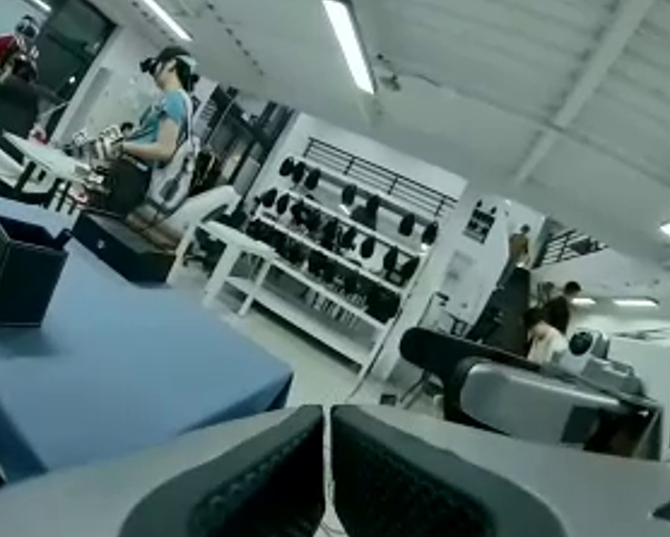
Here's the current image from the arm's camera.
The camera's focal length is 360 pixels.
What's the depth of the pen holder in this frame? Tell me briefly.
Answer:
Around 0.35 m.
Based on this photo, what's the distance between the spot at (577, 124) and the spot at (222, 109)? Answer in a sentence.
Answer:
They're about 4.02 m apart.
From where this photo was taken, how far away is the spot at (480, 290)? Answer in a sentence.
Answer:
I'd estimate 4.17 m.
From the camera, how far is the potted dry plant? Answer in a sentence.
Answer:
I can't spot any potted dry plant.
